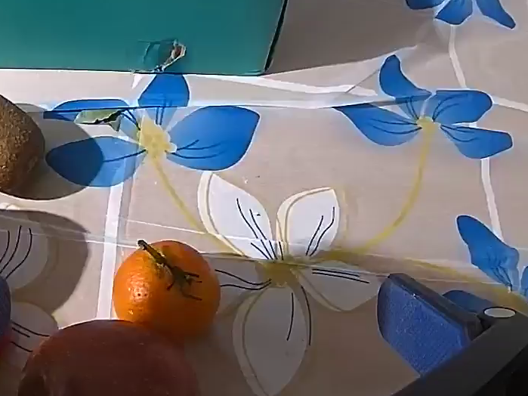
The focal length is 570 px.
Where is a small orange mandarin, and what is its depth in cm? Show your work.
Pixel: (165, 288)
Endpoints: (118, 267), (217, 309)
Size in pixels = √((217 − 118)² + (309 − 267)²) = 108 px
True size ≈ 4.1 cm
Depth = focal length × true size / size in pixels = 570 × 4.1 / 108 = 21.6 cm
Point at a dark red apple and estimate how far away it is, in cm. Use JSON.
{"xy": [108, 375], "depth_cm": 16.1}
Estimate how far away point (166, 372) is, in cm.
16.9
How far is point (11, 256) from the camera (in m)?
0.238
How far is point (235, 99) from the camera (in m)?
0.298
